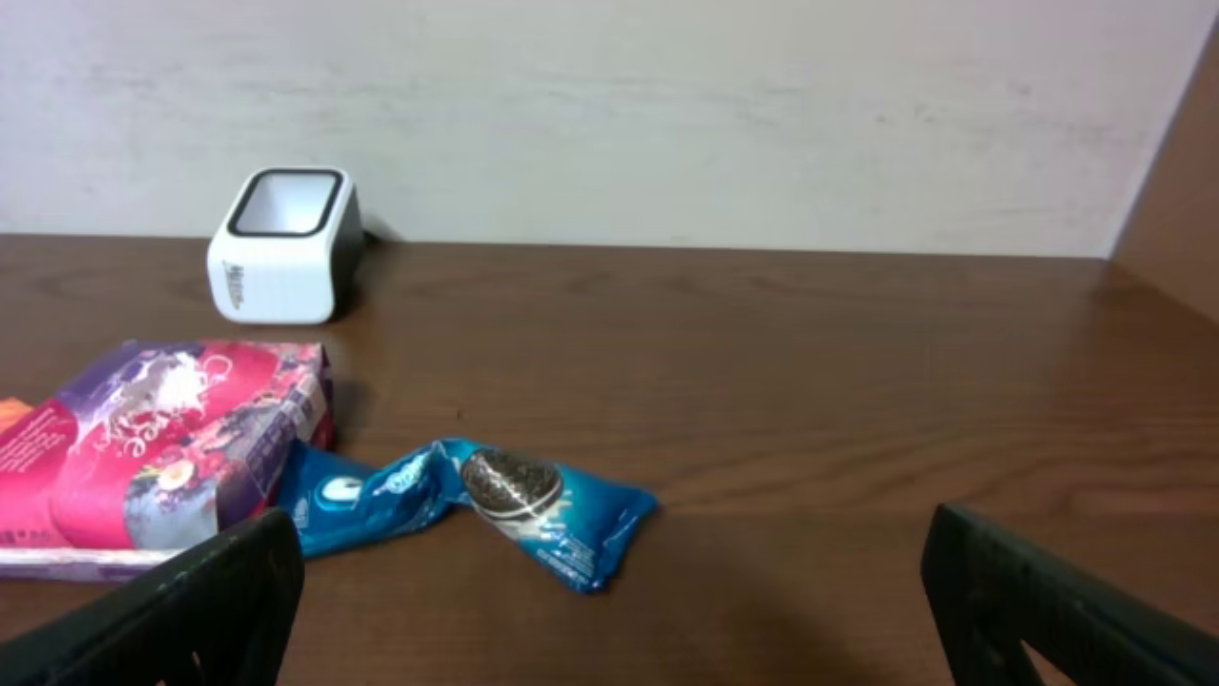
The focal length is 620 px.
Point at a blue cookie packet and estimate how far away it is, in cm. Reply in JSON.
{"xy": [568, 515], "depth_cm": 27.0}
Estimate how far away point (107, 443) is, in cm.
26.4
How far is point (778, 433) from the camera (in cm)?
36.4
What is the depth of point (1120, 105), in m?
0.536
